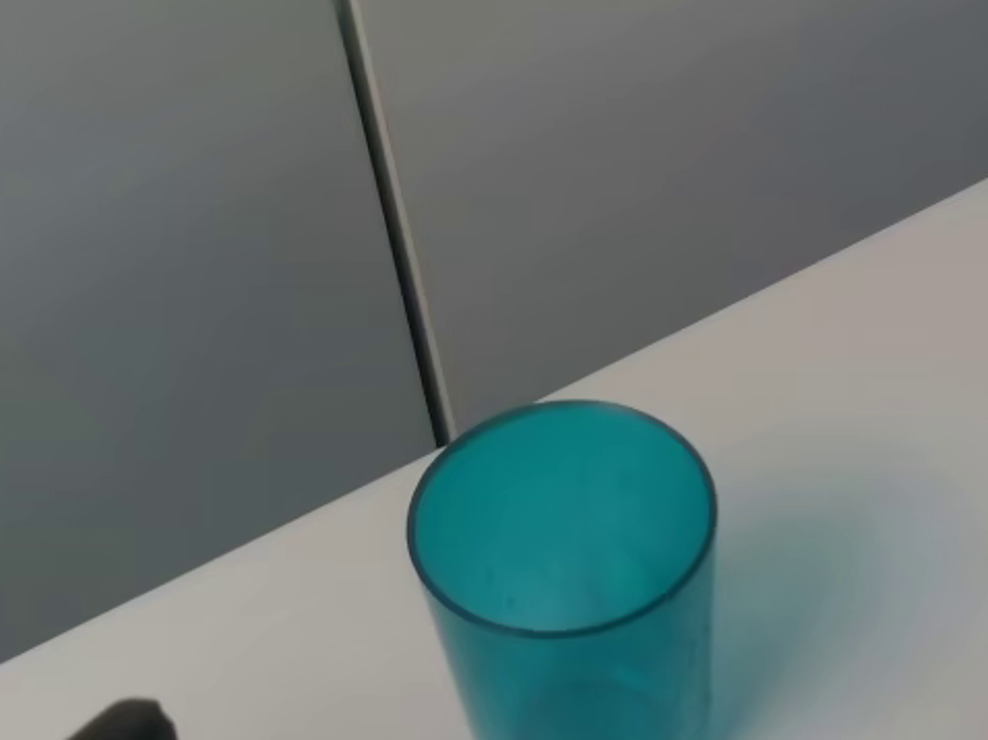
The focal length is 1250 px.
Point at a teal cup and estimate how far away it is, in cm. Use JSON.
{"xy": [563, 526], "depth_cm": 32.8}
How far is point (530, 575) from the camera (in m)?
0.331
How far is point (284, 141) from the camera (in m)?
0.520
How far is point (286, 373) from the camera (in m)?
0.591
